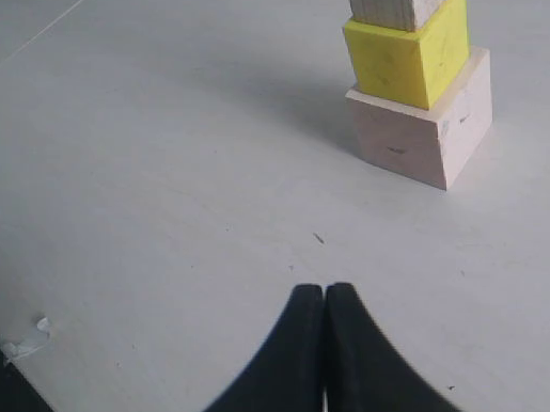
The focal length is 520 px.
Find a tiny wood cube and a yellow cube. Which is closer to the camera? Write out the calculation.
Tiny wood cube: pixel (422, 144), depth ≈ 38.3 cm
Yellow cube: pixel (401, 66), depth ≈ 34.7 cm
Depths: 34.7 < 38.3
Closer to the camera: yellow cube
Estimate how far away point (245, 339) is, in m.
0.386
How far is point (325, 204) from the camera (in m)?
0.444
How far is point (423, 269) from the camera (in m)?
0.380
